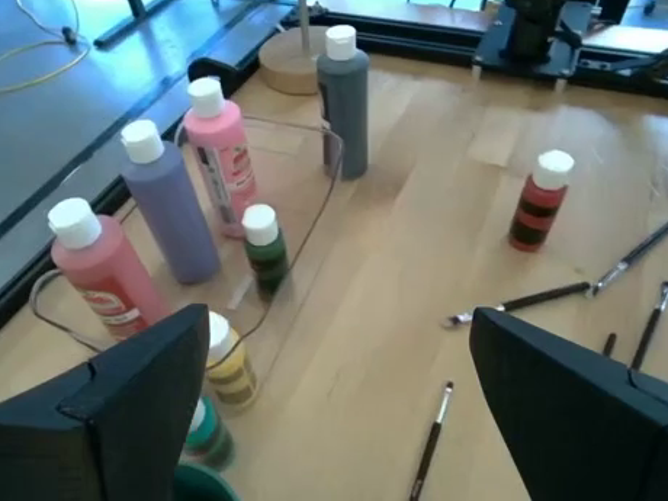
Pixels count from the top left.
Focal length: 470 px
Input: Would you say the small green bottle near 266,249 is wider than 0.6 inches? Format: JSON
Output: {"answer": true}
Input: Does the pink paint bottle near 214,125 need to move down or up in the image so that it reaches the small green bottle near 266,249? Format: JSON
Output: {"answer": "down"}
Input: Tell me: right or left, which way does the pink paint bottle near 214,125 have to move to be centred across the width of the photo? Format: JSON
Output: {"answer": "right"}
